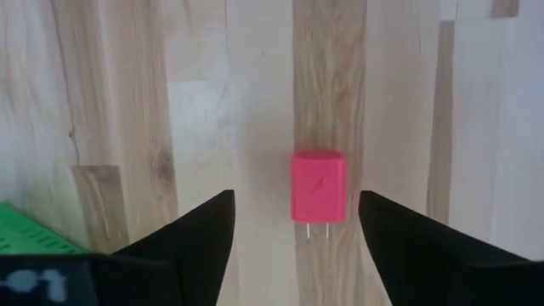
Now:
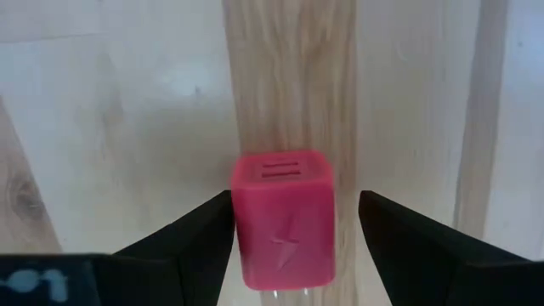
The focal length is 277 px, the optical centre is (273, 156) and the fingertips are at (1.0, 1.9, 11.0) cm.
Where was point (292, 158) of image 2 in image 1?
[324, 154]
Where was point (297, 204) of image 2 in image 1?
[326, 171]
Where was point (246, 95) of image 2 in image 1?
[301, 115]
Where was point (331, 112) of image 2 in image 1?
[349, 129]
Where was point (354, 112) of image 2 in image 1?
[362, 130]
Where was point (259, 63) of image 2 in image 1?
[309, 98]
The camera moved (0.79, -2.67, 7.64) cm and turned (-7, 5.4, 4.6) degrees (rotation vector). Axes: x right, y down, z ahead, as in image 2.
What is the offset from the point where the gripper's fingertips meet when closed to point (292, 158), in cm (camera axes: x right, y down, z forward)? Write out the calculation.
Match in image 1: (324, 154)
Lens distortion: small
With the camera's turn undone = (324, 154) rotated by (7, -5.4, -4.6) degrees = (296, 117)
Shift in y = 117 - 158 = -41 px
Pixels from centre = 117 - 156 = -39 px
Depth = (focal length * move down - pixels from centre * move ahead) / shift = (277 * (-2.67) - (-39) * 7.64) / (-41) = (-739.59 - (-297.96)) / (-41) = -441.63 / (-41) = 10.8 cm
Right of the camera = (x - centre x) * depth / focal length = (292 - 273) * 10.8 / 277 = 0.7 cm
Down from the camera = (y - centre y) * depth / focal length = (158 - 156) * 10.8 / 277 = 0.1 cm
Offset = (right, down, depth) - fingertips = (0.7, 0.1, 10.8) - (1.0, 1.9, 11.0) = (-0.3, -1.8, -0.2) cm
Would closing now pinch that exact spot? maybe
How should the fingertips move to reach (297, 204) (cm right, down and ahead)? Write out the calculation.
Match in image 1: (326, 171)
Lens distortion: small
With the camera's turn undone = (326, 171) rotated by (7, -5.4, -4.6) degrees = (299, 134)
Shift in y = 134 - 204 = -70 px
Pixels from centre = 134 - 156 = -22 px
Depth = (focal length * move down - pixels from centre * move ahead) / shift = (277 * (-2.67) - (-22) * 7.64) / (-70) = (-739.59 - (-168.08)) / (-70) = -571.51 / (-70) = 8.2 cm
Right of the camera = (x - centre x) * depth / focal length = (297 - 273) * 8.2 / 277 = 0.7 cm
Down from the camera = (y - centre y) * depth / focal length = (204 - 156) * 8.2 / 277 = 1.4 cm
Offset = (right, down, depth) - fingertips = (0.7, 1.4, 8.2) - (1.0, 1.9, 11.0) = (-0.3, -0.5, -2.8) cm
Would closing now pinch that exact spot? maybe
